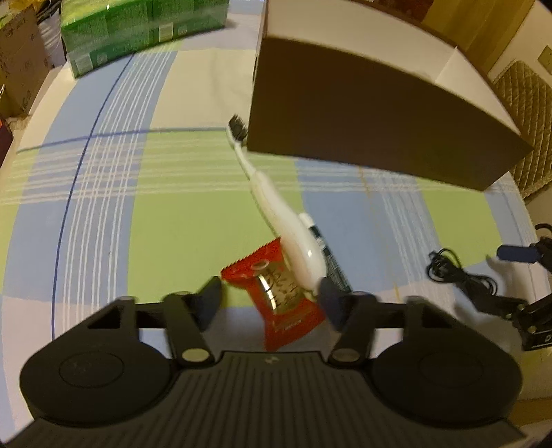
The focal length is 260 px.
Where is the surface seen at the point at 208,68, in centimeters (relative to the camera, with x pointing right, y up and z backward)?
(-8.1, 19.8, -28.7)

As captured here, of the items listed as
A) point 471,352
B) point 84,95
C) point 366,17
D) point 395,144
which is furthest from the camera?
point 366,17

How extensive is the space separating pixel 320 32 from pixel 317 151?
9.53 inches

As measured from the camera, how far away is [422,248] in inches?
8.70

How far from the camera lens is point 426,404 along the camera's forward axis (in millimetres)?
37

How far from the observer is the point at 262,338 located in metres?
0.167

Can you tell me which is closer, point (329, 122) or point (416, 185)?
point (329, 122)

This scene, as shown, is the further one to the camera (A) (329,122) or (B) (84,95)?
(B) (84,95)

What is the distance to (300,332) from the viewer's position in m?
0.149

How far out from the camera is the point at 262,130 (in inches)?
8.28

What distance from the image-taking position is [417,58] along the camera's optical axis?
0.330m

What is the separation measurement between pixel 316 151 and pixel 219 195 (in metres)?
0.100

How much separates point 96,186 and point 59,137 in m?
0.106

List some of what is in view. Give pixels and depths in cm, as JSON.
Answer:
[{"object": "dark tube", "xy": [326, 253], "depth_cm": 18.9}, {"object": "toothbrush", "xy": [283, 224], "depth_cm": 18.7}, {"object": "green pack", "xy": [137, 31], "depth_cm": 25.3}, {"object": "snack", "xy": [281, 296], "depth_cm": 15.1}]

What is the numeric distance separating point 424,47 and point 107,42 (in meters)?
0.494

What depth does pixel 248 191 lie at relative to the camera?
0.714 feet

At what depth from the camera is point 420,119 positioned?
18.3cm

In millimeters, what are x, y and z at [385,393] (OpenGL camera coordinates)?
(26, -39, -44)
